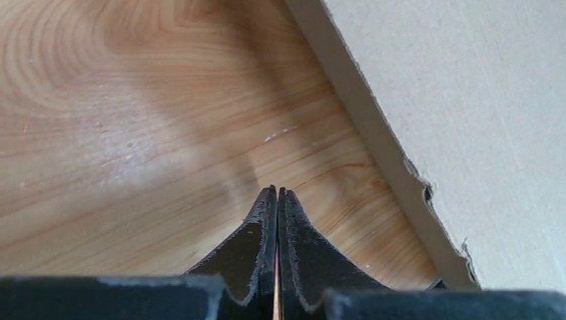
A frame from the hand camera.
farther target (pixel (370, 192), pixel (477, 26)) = pixel (370, 192)
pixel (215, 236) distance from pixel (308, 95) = 73 millimeters
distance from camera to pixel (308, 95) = 191 millimeters
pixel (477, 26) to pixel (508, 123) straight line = 44 millimeters
